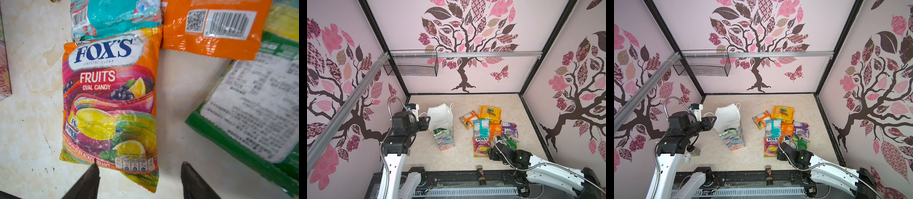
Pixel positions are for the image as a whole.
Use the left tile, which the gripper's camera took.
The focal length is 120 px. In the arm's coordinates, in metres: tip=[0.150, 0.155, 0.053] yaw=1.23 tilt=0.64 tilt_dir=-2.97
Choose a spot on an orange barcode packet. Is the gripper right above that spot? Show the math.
Orange barcode packet: at (212, 27)
Spot straight below the gripper: (146, 158)
Gap right in the picture ~ 0.060 m
Gap up in the picture ~ 0.106 m
Picture right, in the arm's axes = (cos(yaw), sin(yaw)) = (cos(1.23), sin(1.23)) = (0.334, 0.942)
Picture up, in the arm's axes = (-sin(yaw), cos(yaw)) = (-0.942, 0.334)
Move = gap right * picture right + gap up * picture up = 0.060 * (0.334, 0.942) + 0.106 * (-0.942, 0.334) = (-0.080, 0.092) m
New position = tip + move = (0.150, 0.155) + (-0.080, 0.092) = (0.070, 0.247) m
Length of the move = sqrt((-0.080)**2 + 0.092**2) = 0.122 m
Lined up (within 0.02 m)? 0.122 >= 0.02, so no
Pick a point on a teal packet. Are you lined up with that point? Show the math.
Teal packet: at (115, 14)
Spot straight below the gripper: (146, 158)
Gap right in the picture ~ -0.028 m
Gap up in the picture ~ 0.135 m
Picture right, in the arm's axes = (cos(yaw), sin(yaw)) = (cos(1.23), sin(1.23)) = (0.334, 0.942)
Picture up, in the arm's axes = (-sin(yaw), cos(yaw)) = (-0.942, 0.334)
Move = gap right * picture right + gap up * picture up = -0.028 * (0.334, 0.942) + 0.135 * (-0.942, 0.334) = (-0.137, 0.019) m
New position = tip + move = (0.150, 0.155) + (-0.137, 0.019) = (0.013, 0.174) m
Length of the move = sqrt((-0.137)**2 + 0.019**2) = 0.138 m
Lined up (within 0.02 m)? 0.138 >= 0.02, so no
